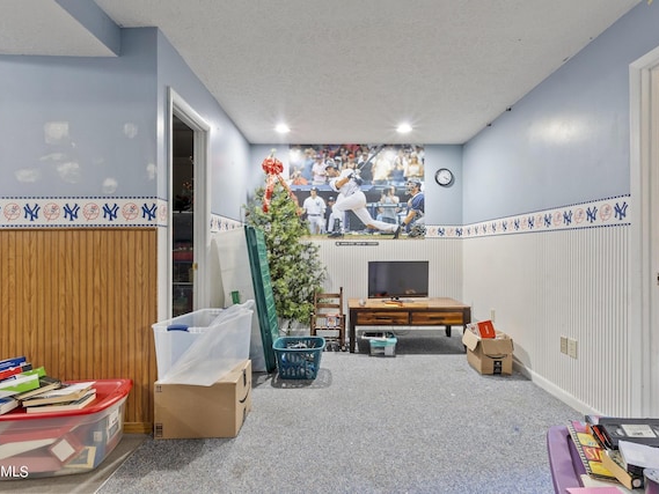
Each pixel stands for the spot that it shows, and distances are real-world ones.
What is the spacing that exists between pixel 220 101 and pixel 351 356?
2.79 m

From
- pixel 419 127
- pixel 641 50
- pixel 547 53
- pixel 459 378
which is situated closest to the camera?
pixel 641 50

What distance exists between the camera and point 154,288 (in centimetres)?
223

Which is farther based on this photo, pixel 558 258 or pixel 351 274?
pixel 351 274

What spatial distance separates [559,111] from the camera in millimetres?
2668

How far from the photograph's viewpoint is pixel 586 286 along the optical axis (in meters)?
2.38

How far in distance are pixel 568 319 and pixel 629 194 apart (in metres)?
0.99

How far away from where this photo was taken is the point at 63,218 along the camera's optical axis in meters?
2.22

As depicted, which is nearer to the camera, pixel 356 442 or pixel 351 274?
pixel 356 442

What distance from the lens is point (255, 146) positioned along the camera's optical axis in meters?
4.70

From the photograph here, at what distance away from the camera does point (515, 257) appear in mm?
3292

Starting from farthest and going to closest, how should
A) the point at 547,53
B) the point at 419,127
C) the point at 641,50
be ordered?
the point at 419,127 → the point at 547,53 → the point at 641,50

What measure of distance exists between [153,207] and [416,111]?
8.51 feet

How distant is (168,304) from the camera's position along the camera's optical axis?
7.81 ft

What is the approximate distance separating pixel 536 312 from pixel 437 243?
1.89m

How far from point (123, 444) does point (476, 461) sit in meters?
1.98

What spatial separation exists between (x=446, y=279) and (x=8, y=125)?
444 cm

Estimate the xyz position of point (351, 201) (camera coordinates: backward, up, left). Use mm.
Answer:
(-4686, 591, -291)

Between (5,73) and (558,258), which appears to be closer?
(5,73)

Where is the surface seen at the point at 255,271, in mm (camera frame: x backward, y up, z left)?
(-3254, -220, 667)

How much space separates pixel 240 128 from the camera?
4085mm

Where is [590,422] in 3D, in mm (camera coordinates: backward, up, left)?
(-1168, -585, -866)

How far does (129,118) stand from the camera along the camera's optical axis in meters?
2.23
